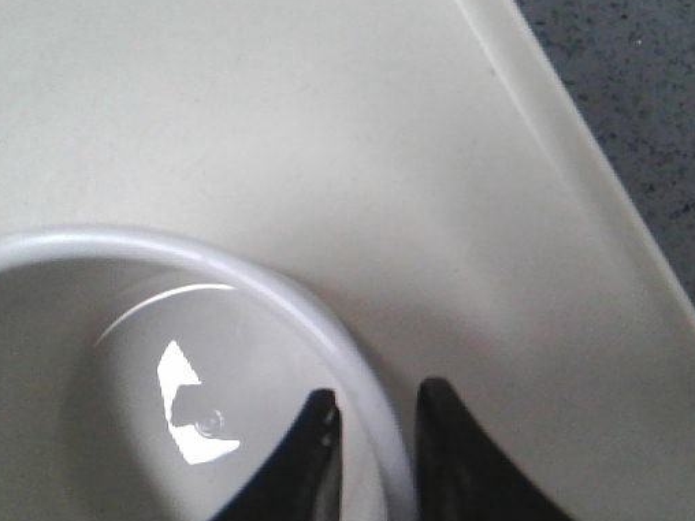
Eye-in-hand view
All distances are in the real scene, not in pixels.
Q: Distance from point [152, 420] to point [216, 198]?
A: approximately 6 cm
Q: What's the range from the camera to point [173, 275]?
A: approximately 18 cm
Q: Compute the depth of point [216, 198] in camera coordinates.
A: approximately 19 cm
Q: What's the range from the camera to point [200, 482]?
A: approximately 18 cm
